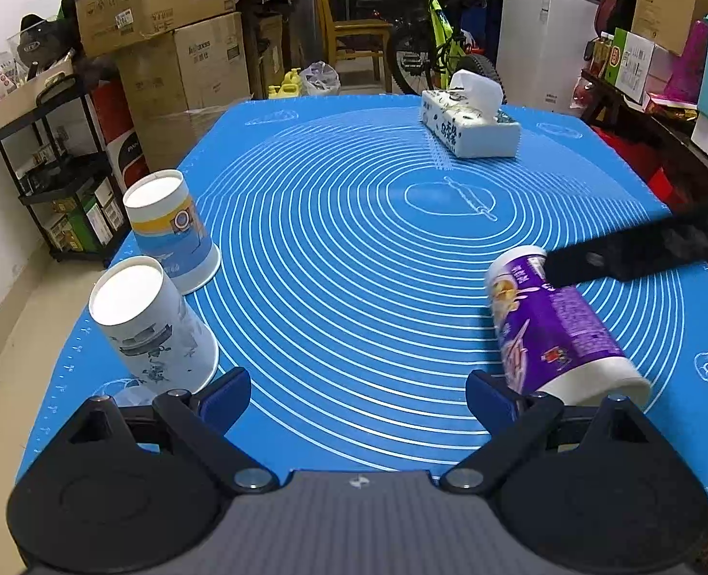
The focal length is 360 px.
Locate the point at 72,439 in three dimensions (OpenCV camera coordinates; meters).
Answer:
(-0.070, 0.037, 0.063)

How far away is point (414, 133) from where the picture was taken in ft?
1.504

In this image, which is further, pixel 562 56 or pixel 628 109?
pixel 562 56

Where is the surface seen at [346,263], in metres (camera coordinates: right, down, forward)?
(-0.006, -0.019, 0.287)

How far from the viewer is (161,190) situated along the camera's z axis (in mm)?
226

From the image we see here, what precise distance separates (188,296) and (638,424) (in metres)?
0.289

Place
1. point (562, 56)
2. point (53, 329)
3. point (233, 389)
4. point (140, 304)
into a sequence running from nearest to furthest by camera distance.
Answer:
point (233, 389) < point (140, 304) < point (53, 329) < point (562, 56)

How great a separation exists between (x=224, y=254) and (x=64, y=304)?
0.958 meters

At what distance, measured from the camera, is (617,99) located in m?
0.762

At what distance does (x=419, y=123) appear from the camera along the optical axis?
1.584ft

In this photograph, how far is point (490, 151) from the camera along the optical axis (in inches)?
15.81

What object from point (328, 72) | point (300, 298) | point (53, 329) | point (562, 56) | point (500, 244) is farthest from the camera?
point (328, 72)

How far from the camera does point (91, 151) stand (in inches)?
32.32

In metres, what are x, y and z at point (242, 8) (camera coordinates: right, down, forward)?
(-0.382, -0.943, 0.908)

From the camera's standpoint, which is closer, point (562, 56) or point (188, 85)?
point (188, 85)

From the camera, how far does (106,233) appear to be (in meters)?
0.913

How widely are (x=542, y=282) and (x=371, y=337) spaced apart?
0.378 feet

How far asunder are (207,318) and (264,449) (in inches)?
4.35

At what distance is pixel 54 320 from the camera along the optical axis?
0.813 meters

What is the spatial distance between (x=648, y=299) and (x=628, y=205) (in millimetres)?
167

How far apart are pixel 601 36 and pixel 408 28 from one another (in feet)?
2.752

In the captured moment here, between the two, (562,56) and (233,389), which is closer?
(233,389)

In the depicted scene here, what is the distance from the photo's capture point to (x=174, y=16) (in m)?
0.642
